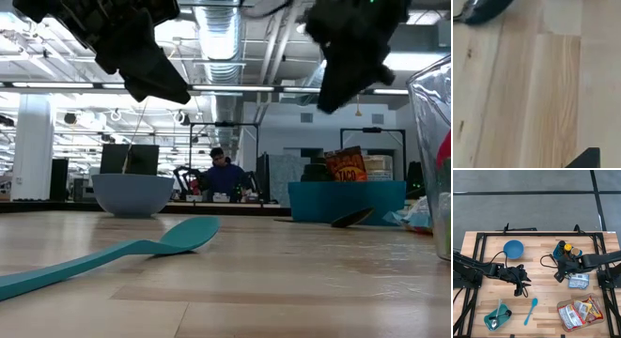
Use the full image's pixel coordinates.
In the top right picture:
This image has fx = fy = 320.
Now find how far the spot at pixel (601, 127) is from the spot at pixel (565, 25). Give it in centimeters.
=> approximately 12cm
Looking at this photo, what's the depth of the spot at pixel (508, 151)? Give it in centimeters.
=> approximately 26cm
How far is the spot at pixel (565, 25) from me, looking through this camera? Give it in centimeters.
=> approximately 33cm
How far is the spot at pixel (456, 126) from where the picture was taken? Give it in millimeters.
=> approximately 279mm
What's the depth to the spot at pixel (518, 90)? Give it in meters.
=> approximately 0.29m
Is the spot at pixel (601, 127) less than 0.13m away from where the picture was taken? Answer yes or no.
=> no
